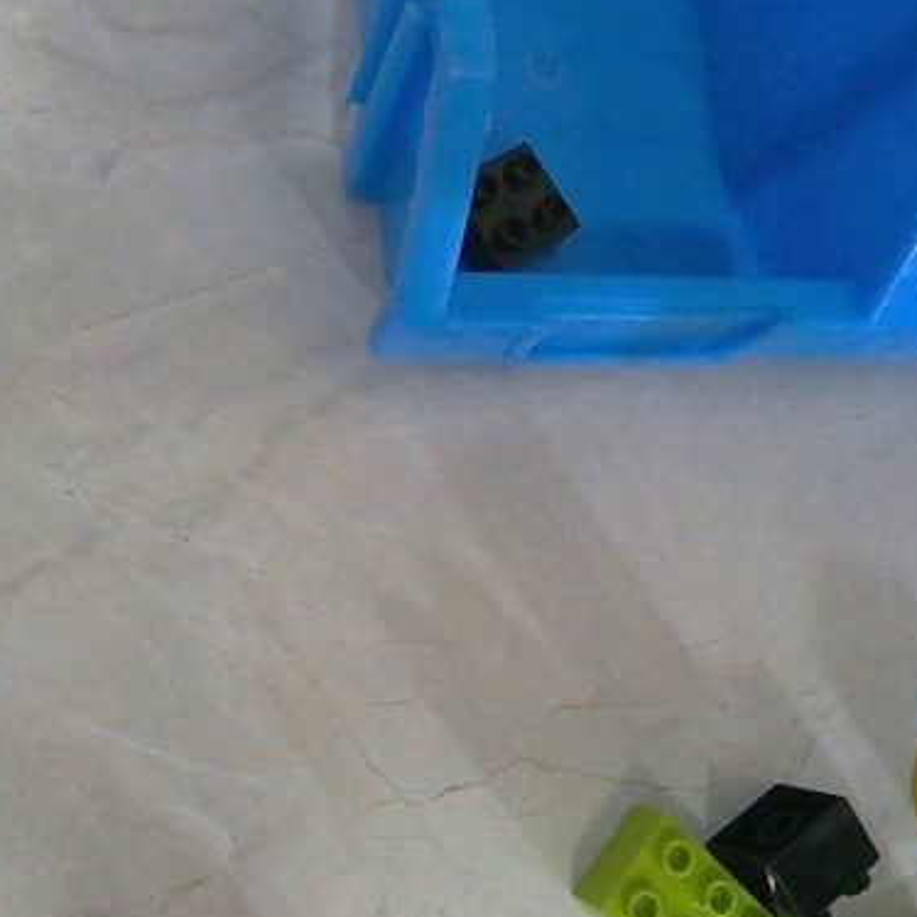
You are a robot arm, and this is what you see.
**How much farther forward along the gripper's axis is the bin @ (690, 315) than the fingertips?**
7.0 inches along the approach axis.

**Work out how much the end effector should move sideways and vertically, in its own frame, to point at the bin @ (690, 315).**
Move 2.8 inches right and 1.0 inches down.

